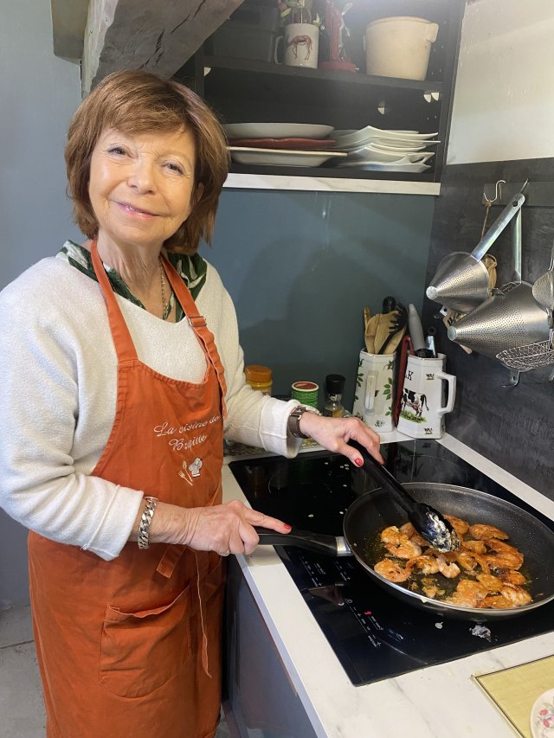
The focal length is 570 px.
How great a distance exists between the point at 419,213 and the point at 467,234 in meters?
0.18

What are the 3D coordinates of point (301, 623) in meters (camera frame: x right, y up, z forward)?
(0.04, -0.38, 0.85)

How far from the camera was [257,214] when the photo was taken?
1394 mm

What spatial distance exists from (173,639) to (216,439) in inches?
14.8

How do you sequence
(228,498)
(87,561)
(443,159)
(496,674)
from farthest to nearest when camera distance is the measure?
(443,159) > (228,498) > (87,561) > (496,674)

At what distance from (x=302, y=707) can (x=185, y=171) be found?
82 centimetres

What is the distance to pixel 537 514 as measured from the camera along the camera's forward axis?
1.14 meters

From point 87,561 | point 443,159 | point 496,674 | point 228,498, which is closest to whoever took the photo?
point 496,674

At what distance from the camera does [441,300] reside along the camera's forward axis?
1246 millimetres

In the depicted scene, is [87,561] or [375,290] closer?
[87,561]

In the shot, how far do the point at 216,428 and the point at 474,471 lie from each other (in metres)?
0.65

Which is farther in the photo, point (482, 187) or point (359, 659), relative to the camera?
point (482, 187)

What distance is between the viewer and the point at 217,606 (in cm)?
118

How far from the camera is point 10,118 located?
4.65 ft

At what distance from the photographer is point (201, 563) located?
1072 mm

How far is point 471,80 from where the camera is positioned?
4.45ft

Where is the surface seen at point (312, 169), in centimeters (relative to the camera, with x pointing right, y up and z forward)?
(8, 48, 137)

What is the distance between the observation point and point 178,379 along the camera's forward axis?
94 cm

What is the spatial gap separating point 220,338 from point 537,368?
0.66 metres

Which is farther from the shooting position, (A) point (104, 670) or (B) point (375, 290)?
(B) point (375, 290)

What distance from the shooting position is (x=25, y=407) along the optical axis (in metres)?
0.77

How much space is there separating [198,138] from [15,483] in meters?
0.59

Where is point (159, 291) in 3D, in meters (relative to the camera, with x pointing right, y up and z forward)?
(-0.21, 0.14, 1.00)
